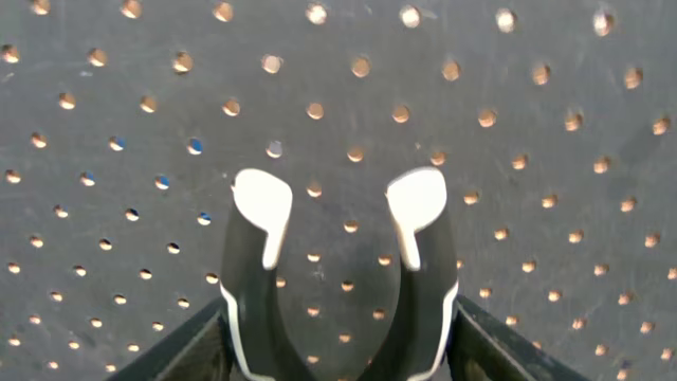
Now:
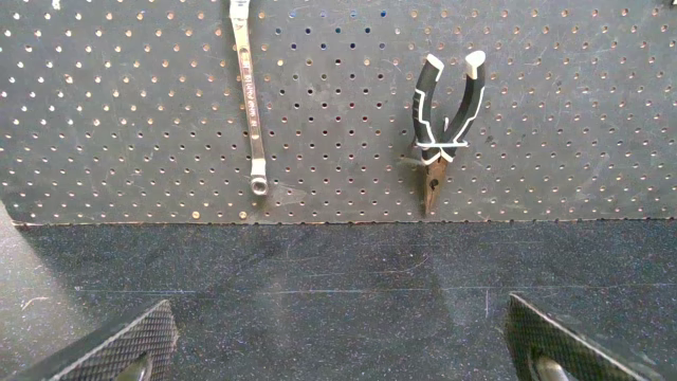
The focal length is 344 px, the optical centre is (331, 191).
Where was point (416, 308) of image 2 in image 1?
out of view
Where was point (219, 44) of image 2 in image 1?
out of view
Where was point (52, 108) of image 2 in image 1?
out of view
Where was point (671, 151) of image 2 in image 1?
out of view
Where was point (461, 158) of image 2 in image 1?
out of view
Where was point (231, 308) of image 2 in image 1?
out of view
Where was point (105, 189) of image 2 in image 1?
out of view
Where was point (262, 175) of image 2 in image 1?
out of view
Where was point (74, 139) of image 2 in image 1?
out of view
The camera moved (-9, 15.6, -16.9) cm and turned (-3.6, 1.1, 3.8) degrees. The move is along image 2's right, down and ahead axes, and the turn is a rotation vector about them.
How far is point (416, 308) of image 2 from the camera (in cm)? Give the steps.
Match in image 1: out of view, so can't triangulate
Depth ≈ 28.1 cm
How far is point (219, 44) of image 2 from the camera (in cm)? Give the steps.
Match in image 1: out of view, so can't triangulate
Depth ≈ 29.9 cm
